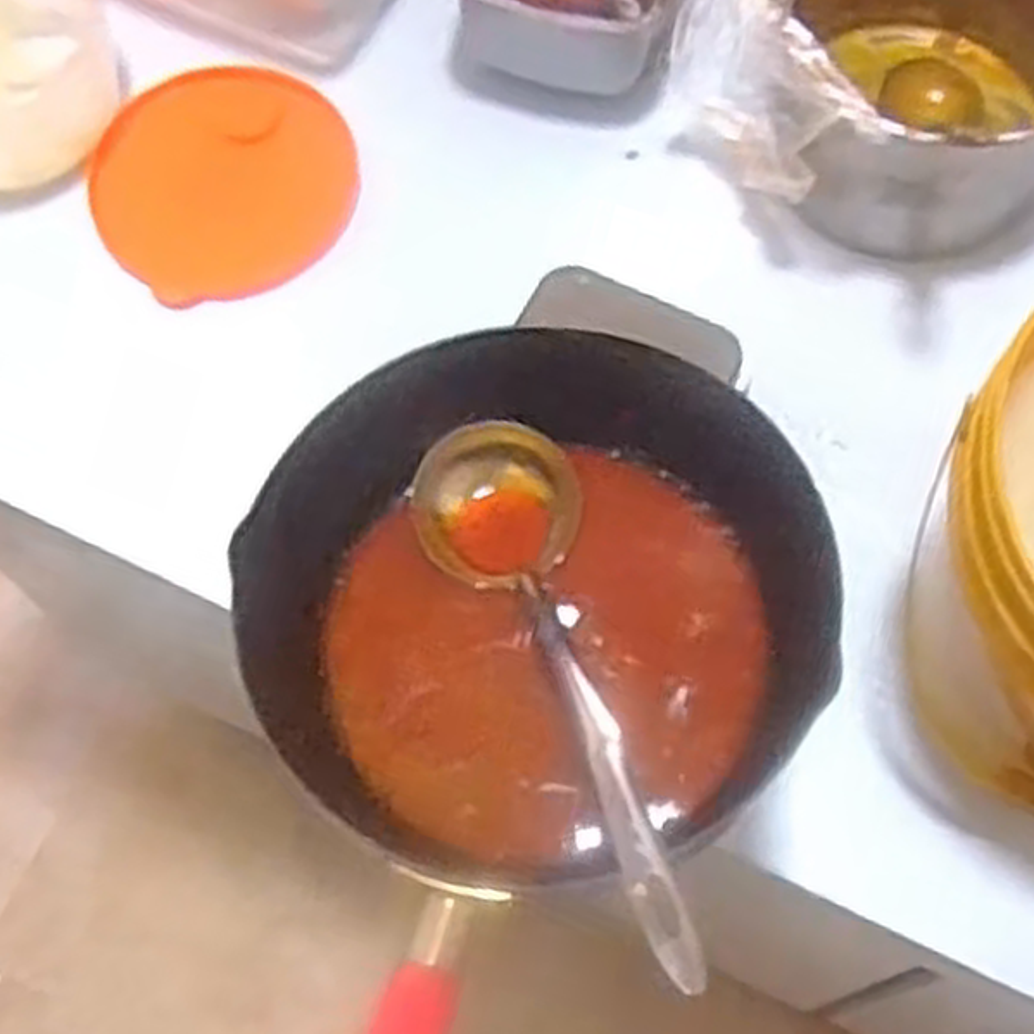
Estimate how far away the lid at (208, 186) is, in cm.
79.4
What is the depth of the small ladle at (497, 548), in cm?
49.3
